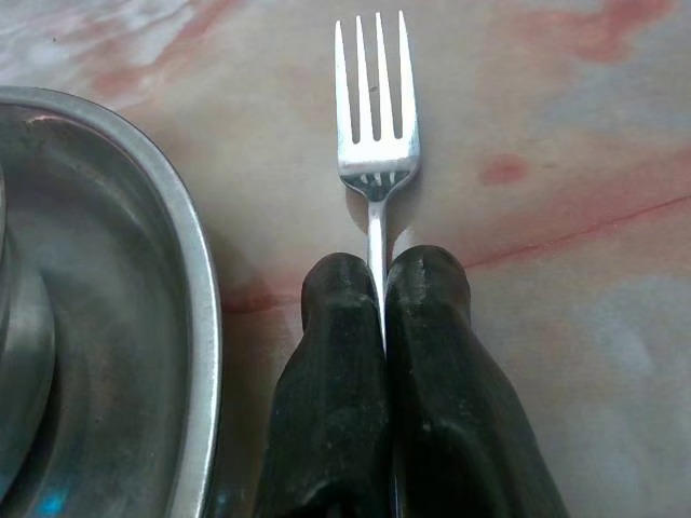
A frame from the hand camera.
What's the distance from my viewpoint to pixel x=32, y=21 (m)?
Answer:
0.204 metres
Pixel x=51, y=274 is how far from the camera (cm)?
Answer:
12.3 centimetres
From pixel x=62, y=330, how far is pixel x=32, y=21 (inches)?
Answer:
6.9 inches
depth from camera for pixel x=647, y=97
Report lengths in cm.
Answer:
12.7 centimetres
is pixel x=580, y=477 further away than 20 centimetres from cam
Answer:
no
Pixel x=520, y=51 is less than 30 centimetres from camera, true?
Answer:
yes
